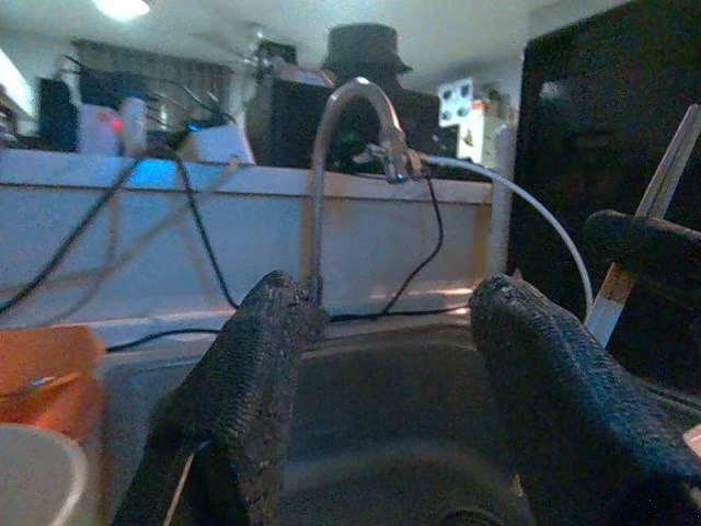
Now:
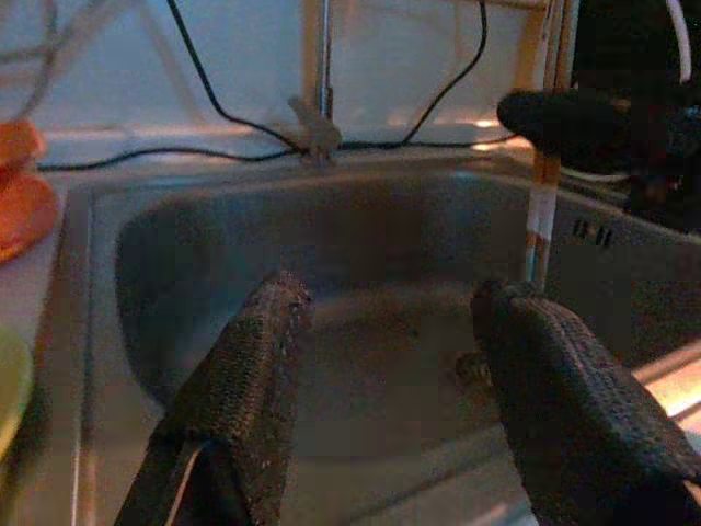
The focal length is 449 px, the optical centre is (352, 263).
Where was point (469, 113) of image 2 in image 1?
[438, 285]
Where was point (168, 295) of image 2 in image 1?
hidden
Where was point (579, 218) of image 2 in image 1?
hidden
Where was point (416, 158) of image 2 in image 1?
[395, 327]
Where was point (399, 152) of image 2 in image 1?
[380, 321]
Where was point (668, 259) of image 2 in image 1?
hidden
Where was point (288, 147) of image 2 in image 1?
hidden
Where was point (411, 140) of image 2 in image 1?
[390, 310]
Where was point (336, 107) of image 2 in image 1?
[326, 290]
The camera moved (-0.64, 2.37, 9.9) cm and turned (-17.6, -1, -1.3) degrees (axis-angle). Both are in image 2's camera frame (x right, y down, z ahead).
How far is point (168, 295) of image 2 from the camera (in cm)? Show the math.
Same point in image 1: hidden, so can't triangulate
Depth ≈ 40.0 cm
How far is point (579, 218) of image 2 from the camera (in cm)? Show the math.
Same point in image 1: hidden, so can't triangulate
Depth ≈ 47.6 cm
